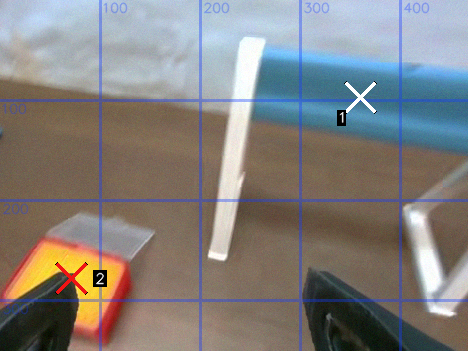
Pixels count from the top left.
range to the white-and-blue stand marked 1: 30 centimeters
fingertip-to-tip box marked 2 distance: 4 centimeters
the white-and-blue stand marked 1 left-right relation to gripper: right
